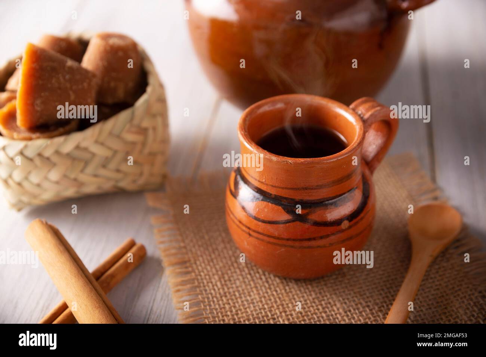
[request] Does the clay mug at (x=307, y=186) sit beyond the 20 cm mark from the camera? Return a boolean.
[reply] True
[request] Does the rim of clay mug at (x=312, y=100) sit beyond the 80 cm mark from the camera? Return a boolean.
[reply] False
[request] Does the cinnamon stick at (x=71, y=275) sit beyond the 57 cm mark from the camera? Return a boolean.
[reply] False
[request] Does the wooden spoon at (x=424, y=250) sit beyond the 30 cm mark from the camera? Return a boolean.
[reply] True
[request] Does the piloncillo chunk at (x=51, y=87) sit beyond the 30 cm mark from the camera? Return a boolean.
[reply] True
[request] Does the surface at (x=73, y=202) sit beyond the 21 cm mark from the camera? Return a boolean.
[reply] True
